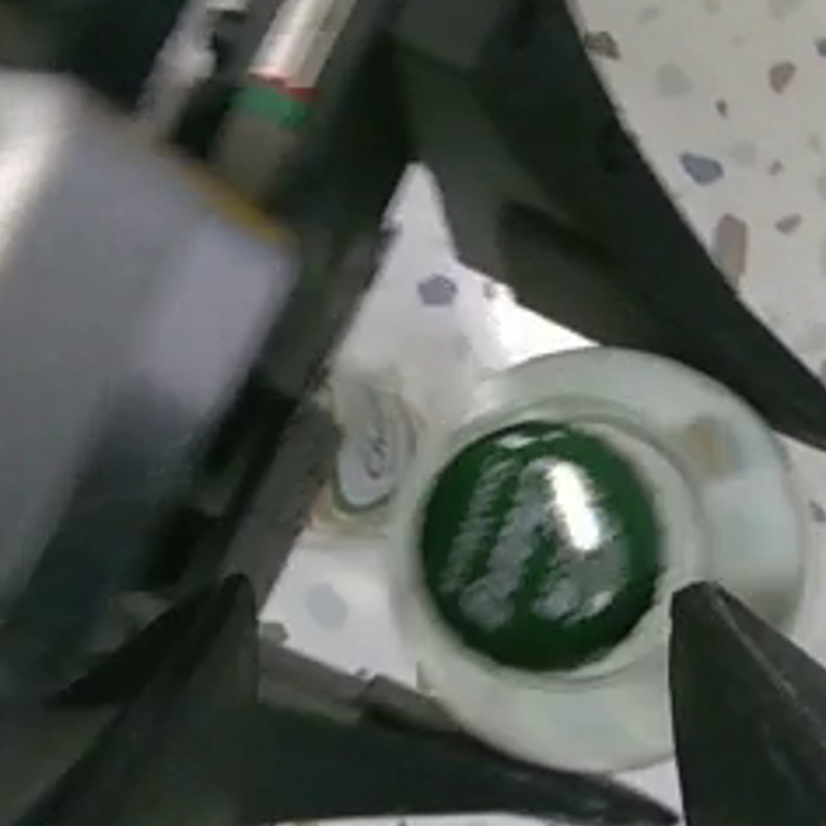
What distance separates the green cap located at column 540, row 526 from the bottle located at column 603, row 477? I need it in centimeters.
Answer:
0.9 centimeters
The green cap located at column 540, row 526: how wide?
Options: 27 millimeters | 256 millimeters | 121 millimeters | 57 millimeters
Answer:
27 millimeters
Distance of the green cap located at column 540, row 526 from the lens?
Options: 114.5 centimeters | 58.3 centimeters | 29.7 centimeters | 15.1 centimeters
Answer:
15.1 centimeters
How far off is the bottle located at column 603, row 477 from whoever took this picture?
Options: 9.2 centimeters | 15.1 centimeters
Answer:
15.1 centimeters
